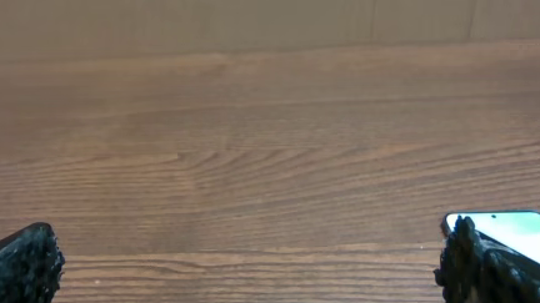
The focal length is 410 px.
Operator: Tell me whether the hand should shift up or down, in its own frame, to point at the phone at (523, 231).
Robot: Down
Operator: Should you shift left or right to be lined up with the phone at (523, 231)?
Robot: Right
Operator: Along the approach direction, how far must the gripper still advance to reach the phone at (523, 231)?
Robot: 5.9 inches
